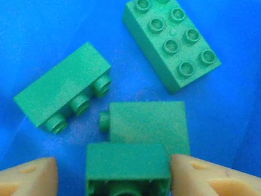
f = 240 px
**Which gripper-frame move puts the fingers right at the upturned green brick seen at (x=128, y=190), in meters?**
Right: 0.005 m / down: 0.001 m / back: 0.010 m

